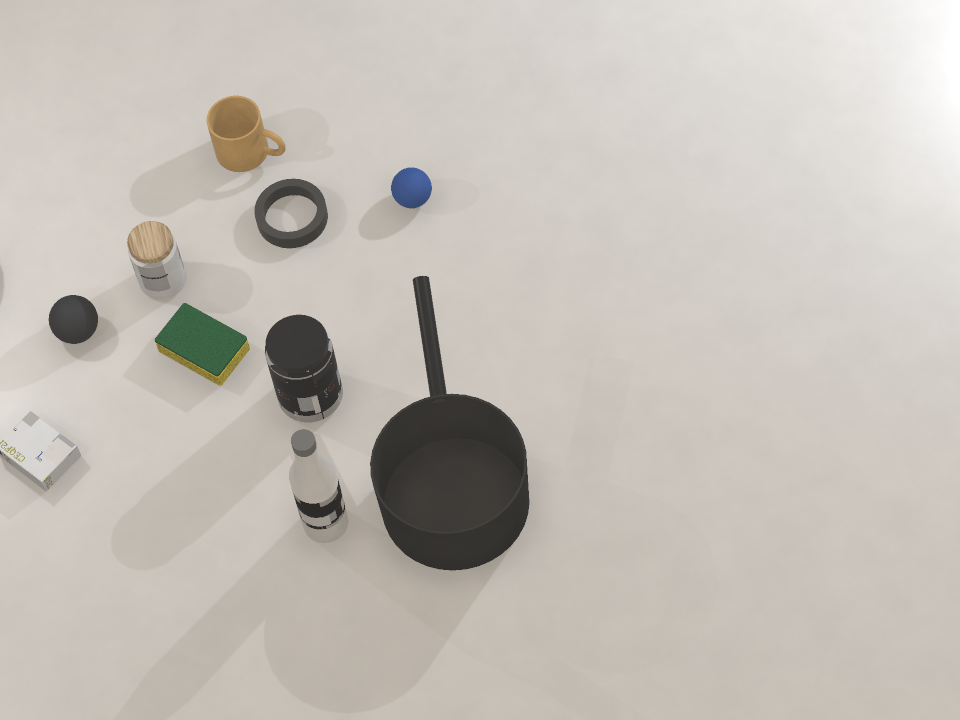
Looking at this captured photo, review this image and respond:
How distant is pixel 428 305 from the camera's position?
341.7cm

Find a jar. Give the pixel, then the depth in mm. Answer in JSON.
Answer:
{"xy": [156, 260], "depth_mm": 3525}

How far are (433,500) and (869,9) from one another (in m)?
0.99

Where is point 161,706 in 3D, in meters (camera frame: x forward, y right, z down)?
(3.313, -0.403, 0.438)

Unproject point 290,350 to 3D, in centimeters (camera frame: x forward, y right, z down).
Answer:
(338.5, -24.5, -1.2)

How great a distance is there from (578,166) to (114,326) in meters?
0.68

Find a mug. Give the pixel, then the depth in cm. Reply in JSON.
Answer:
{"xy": [240, 134], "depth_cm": 373.4}

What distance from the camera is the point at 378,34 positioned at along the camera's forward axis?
3.81 meters

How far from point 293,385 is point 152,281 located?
0.29 metres

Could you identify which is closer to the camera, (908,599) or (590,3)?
(908,599)

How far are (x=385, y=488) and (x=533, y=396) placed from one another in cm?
23.7

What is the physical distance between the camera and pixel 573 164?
367.4cm

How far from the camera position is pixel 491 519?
3282 millimetres

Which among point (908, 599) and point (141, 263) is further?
point (141, 263)

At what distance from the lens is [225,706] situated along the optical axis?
330.7 centimetres

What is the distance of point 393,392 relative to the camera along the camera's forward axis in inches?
138.32

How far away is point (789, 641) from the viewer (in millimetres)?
3296

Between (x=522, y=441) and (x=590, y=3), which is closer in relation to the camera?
(x=522, y=441)

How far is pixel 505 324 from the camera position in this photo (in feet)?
11.66
